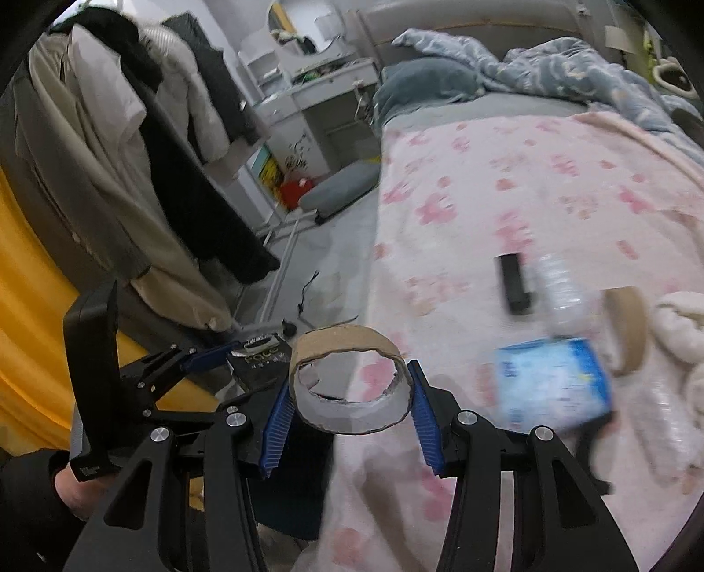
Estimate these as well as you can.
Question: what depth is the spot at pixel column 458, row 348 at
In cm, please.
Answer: 17.5 centimetres.

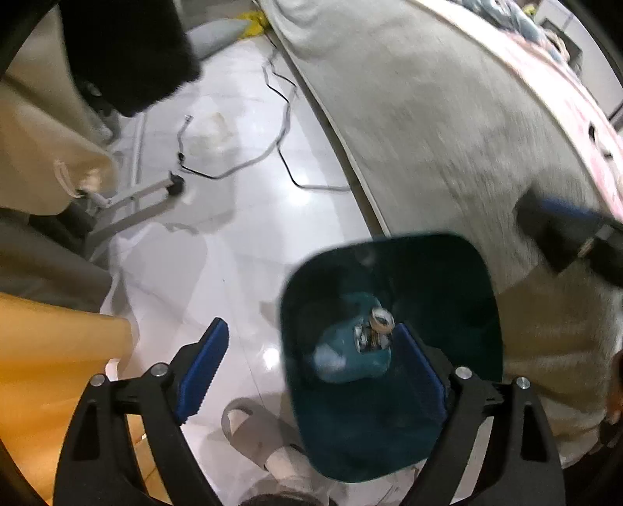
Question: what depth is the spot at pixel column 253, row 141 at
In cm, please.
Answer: 56.0 centimetres.

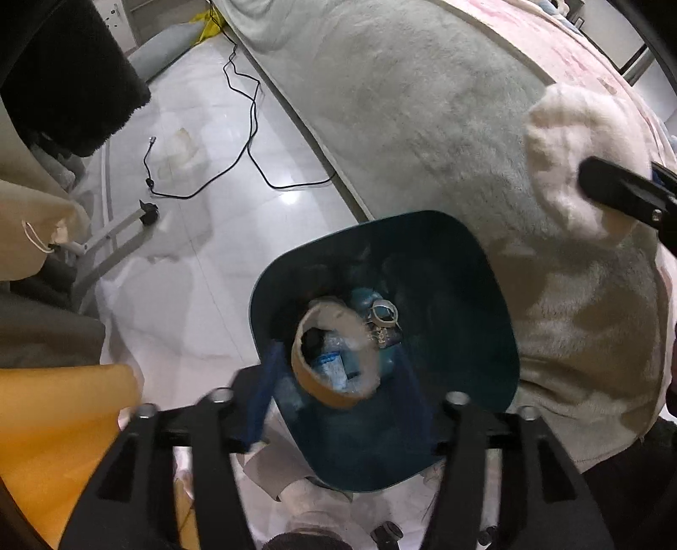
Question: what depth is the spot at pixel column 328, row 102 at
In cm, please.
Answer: 33.5 centimetres.

